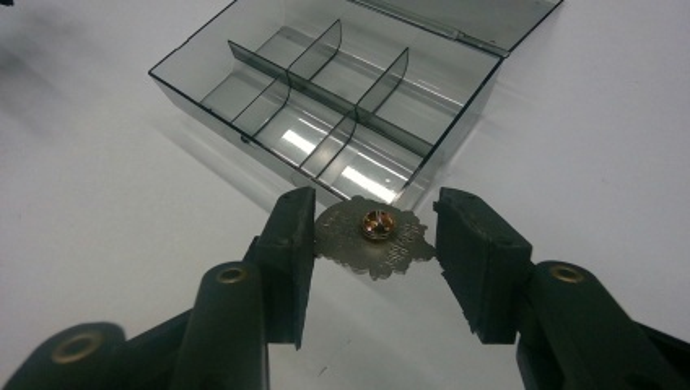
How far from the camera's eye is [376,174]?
0.220 metres

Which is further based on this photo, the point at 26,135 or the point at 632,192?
the point at 26,135

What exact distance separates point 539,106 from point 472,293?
19.8cm

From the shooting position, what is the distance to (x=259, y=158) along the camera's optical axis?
0.760 feet

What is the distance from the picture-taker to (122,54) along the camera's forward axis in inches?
12.13

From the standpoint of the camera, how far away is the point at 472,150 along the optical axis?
8.78 inches

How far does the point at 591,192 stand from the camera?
20.1 centimetres

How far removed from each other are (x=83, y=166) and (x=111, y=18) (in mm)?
170

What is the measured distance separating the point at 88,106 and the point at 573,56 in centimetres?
37.0

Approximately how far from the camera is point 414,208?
0.210 metres

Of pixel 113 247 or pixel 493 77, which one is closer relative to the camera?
pixel 493 77

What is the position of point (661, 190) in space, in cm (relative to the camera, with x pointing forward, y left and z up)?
(19.7, -17.8, 0.2)

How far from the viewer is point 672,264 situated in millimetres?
180

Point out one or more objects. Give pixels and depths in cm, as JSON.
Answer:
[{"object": "small silvery filigree badge", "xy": [383, 249], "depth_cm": 9.9}]

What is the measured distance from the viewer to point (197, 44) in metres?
0.240

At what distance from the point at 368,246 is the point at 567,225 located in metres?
0.150

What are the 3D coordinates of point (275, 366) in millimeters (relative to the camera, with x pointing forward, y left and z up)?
(179, 35, -88)

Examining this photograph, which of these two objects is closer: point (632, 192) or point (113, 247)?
point (632, 192)
